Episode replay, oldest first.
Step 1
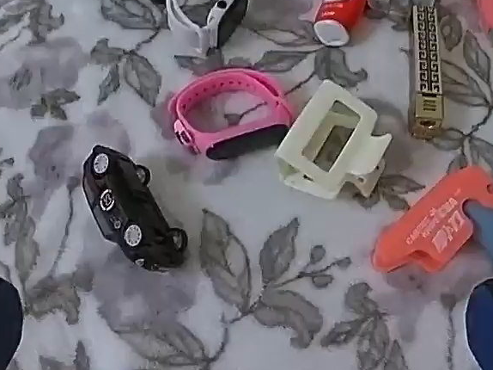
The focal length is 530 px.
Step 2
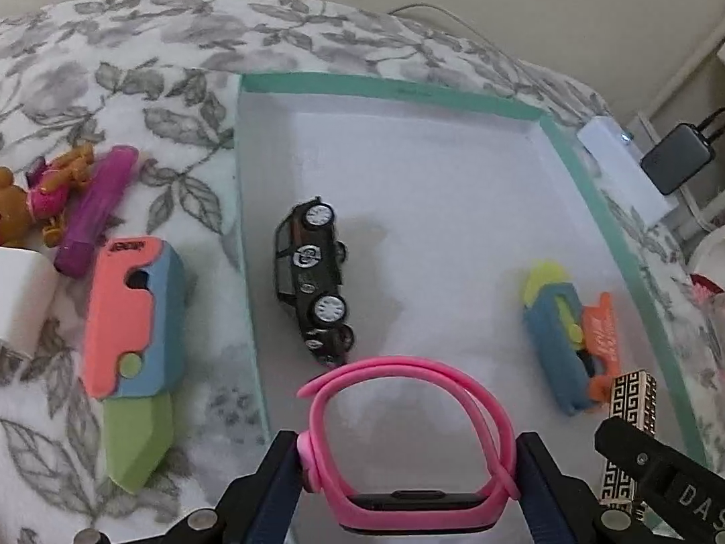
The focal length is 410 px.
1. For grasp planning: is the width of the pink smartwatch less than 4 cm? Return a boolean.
false
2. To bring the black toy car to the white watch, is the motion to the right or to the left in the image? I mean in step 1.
right
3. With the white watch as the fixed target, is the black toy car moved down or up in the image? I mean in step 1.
up
